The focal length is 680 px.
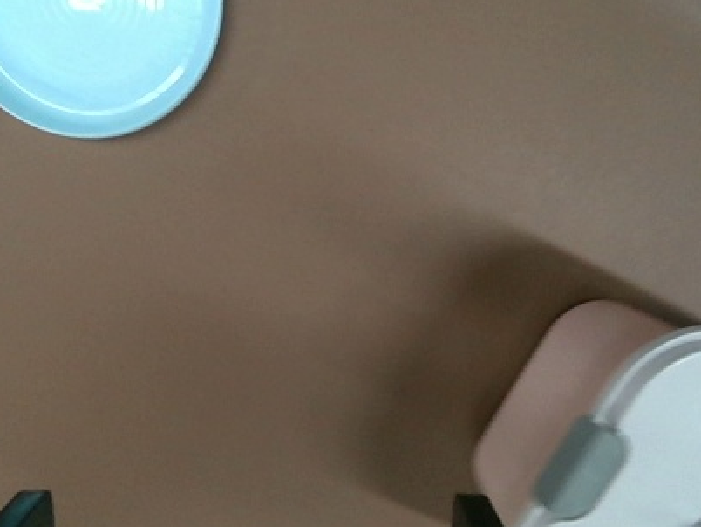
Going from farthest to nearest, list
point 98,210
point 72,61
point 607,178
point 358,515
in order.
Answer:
point 358,515 > point 607,178 > point 98,210 > point 72,61

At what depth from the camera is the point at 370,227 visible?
524 millimetres

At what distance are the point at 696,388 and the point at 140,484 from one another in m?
0.421

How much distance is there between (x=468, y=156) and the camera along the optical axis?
521 mm

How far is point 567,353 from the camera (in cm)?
51.2

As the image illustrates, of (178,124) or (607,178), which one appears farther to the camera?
(607,178)

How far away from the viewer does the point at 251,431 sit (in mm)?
556

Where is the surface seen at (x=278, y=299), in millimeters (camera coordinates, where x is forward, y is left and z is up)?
(528, 58, -28)

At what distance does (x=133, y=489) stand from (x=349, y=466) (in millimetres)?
185

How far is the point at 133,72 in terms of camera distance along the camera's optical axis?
0.460 m

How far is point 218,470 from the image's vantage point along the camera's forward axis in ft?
1.839

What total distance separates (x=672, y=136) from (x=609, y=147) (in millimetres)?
50

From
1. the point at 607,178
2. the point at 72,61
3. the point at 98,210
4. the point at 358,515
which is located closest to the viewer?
the point at 72,61

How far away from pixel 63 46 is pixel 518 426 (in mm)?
431

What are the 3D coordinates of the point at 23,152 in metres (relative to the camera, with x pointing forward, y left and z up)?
(0.467, 0.234, 0.079)

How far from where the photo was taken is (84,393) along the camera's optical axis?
0.523m

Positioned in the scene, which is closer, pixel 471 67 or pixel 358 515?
pixel 471 67

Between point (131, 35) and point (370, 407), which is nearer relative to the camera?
point (131, 35)

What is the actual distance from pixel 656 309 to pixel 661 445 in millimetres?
180

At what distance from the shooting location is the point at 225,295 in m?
0.520

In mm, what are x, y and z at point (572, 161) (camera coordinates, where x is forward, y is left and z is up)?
(536, -170, 78)

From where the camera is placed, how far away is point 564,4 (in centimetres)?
50.2

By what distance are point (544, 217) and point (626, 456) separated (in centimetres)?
19.6
